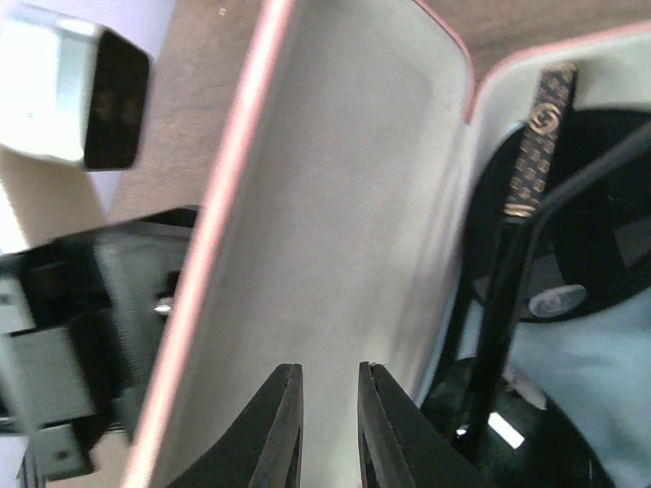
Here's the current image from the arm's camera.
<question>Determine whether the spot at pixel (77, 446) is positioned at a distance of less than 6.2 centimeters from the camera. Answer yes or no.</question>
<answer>No.</answer>
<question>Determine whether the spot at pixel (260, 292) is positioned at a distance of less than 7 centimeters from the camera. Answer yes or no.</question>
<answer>No.</answer>
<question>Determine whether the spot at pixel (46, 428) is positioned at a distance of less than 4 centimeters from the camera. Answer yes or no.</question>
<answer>No.</answer>
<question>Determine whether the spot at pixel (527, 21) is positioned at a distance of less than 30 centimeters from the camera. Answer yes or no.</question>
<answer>Yes.</answer>
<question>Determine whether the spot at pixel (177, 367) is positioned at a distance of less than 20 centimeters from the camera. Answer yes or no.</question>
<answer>Yes.</answer>
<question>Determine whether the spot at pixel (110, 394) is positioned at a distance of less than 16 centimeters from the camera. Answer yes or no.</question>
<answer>Yes.</answer>
